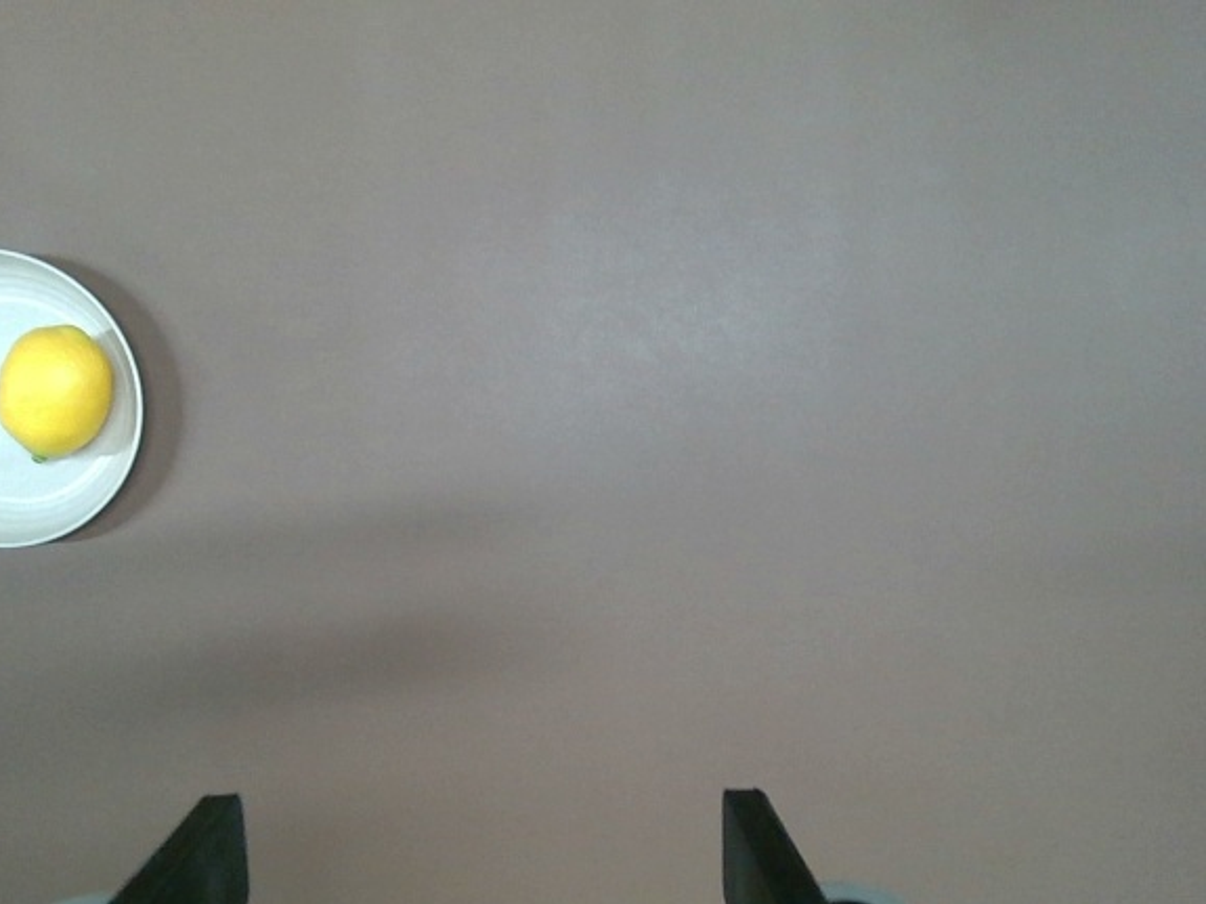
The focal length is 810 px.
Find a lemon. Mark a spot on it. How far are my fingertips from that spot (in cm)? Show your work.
Where the fingertips would meet: at (486, 802), depth ≈ 16.4 cm
Lemon: at (57, 391), depth ≈ 49.9 cm
Ahead = object depth - fingertip depth = 49.9 - 16.4 = 33.5 cm
Right of the fingertips ≈ -28.8 cm
Down from the fingertips ≈ -13.1 cm
Total distance = √(ahead² + right² + down²) = √(33.5² + (-28.8)² + (-13.1)²) = 46.1 cm
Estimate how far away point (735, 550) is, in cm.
58.3
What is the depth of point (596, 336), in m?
0.563
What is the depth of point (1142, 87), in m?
0.551
